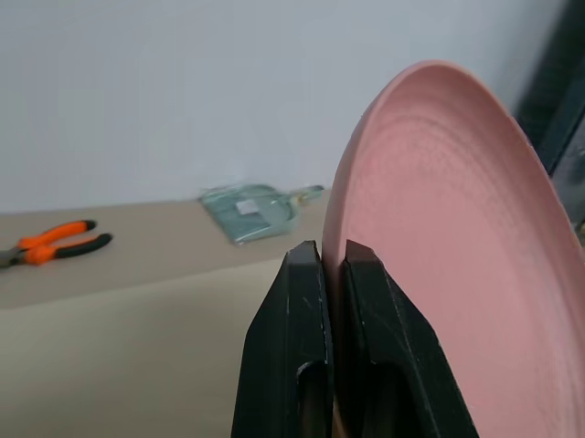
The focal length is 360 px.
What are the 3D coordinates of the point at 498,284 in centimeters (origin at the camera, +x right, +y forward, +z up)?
(10.8, 18.7, -3.3)

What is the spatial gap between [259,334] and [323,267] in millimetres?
25

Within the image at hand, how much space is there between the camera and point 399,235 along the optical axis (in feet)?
0.455

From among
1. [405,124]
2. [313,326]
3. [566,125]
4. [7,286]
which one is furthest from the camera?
[566,125]

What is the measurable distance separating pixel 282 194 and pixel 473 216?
44.4cm

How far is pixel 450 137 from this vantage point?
17.1 cm

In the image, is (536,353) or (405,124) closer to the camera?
(405,124)

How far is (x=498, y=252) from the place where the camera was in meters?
0.195

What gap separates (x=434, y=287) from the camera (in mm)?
147

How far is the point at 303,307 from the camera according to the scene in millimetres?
67

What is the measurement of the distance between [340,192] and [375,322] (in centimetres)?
3.4

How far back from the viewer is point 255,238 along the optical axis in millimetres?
526

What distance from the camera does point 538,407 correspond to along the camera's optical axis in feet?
0.552

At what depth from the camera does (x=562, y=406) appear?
0.580 feet

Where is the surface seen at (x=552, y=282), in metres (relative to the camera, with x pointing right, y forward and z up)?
(0.151, 0.207, -0.036)

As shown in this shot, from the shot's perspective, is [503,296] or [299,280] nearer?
[299,280]

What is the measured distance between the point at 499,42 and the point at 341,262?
0.986 meters

